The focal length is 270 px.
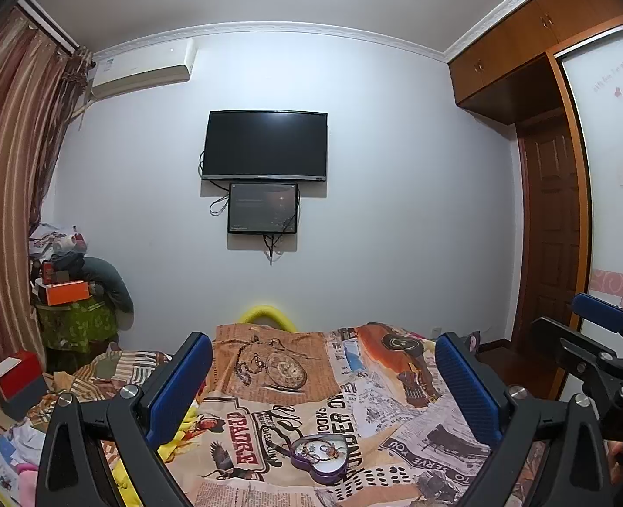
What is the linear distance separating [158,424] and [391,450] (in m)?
0.422

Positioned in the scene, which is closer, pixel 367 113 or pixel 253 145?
pixel 253 145

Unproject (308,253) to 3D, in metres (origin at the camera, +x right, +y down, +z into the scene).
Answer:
(-0.017, 0.001, 1.611)

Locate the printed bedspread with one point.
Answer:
(305, 413)

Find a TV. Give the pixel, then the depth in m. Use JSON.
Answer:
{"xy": [265, 145], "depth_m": 1.462}

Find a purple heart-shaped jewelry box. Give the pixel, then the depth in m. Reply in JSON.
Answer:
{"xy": [322, 457], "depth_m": 0.351}

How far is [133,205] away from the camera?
4.729ft

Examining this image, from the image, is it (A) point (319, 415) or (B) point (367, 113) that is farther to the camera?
(B) point (367, 113)

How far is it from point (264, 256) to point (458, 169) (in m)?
1.522

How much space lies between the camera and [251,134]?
1.447 meters

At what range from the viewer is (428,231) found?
1.712 metres

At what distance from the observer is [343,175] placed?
1.609m

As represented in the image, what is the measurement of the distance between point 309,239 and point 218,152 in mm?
756

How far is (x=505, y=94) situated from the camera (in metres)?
1.292

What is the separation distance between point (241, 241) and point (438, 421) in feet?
4.529

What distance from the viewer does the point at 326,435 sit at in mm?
399

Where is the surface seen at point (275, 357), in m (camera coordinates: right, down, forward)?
(-0.109, 0.311, 0.759)

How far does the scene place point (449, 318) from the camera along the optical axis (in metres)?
1.785

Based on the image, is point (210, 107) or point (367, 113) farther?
point (367, 113)

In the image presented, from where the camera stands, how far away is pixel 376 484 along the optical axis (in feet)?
0.874
